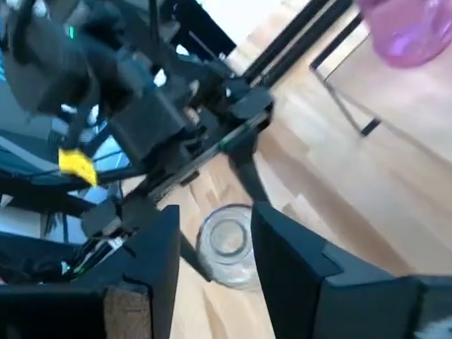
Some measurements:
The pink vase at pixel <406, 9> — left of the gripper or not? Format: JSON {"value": false}
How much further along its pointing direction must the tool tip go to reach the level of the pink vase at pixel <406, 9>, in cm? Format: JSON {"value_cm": 20.1}
